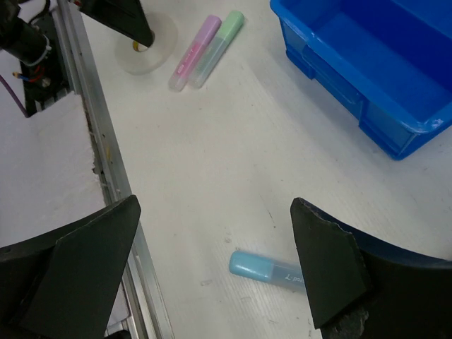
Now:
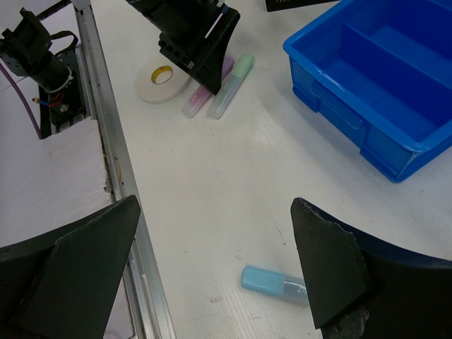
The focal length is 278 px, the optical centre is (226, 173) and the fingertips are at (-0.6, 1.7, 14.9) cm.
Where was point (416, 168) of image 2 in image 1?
[420, 144]
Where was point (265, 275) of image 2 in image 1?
[255, 260]
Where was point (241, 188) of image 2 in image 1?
[230, 168]
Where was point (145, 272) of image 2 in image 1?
[138, 254]
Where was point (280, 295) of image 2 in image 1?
[268, 280]
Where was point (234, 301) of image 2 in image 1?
[223, 284]
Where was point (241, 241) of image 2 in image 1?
[230, 224]
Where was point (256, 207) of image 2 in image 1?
[246, 189]
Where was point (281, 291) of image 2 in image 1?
[270, 276]
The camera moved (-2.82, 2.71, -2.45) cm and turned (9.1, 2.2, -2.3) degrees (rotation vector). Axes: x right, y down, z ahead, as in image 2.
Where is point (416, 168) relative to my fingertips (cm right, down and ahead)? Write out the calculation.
Match in image 1: (420, 144)
Lens distortion: small
With the camera's turn undone = (420, 144) rotated by (-9.1, -2.2, 2.3) degrees = (404, 196)
Shift in y = 196 − 168 = 28 px
Pixels from centre = 196 − 173 = 23 px
Depth = (focal length × move down − pixels from centre × move ahead) ÷ shift = (278 × 2.71 − 23 × (-2.45)) ÷ 28 = (753.38 − (-56.35)) ÷ 28 = 809.73 ÷ 28 = 28.9 cm
Right of the camera ≈ 20.1 cm
Down from the camera ≈ -0.6 cm
Offset = (right, down, depth) − fingertips = (20.1, -0.6, 28.9) − (-0.6, 1.7, 14.9) = (20.7, -2.3, 14.0) cm
Would closing now pinch that exact spot? no
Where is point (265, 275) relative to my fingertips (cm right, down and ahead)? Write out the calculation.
Match in image 1: (255, 260)
Lens distortion: small
With the camera's turn undone = (255, 260) rotated by (-9.1, -2.2, 2.3) degrees = (241, 312)
Shift in y = 312 − 275 = 37 px
Pixels from centre = 312 − 173 = 139 px
Depth = (focal length × move down − pixels from centre × move ahead) ÷ shift = (278 × 2.71 − 139 × (-2.45)) ÷ 37 = (753.38 − (-340.55)) ÷ 37 = 1093.93 ÷ 37 = 29.6 cm
Right of the camera = (x − centre x) × depth ÷ focal length = (265 − 226) × 29.6 ÷ 278 = 4.2 cm
Down from the camera = (y − centre y) × depth ÷ focal length = (275 − 173) × 29.6 ÷ 278 = 10.9 cm
Offset = (right, down, depth) − fingertips = (4.2, 10.9, 29.6) − (-0.6, 1.7, 14.9) = (4.8, 9.2, 14.7) cm
Would closing now pinch that exact spot? no
